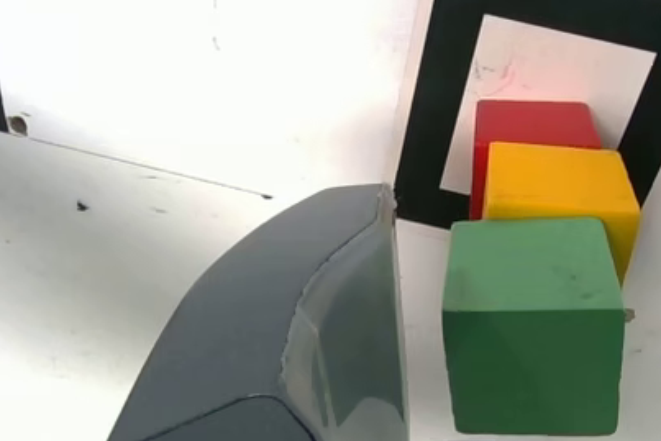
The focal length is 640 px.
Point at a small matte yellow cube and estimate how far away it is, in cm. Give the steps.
Location: (538, 182)
Endpoints: (484, 202), (639, 218)
Apparent size = sqrt((639 - 484)^2 + (218 - 202)^2) = 156 px
Real size ≈ 4.1 cm
Depth = focal length * real size / apparent size = 640 * 4.1 / 156 = 16.8 cm
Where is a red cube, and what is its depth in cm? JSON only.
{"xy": [501, 122], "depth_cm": 22.0}
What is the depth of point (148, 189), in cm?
28.1
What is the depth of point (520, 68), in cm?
22.9
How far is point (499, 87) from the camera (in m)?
0.234
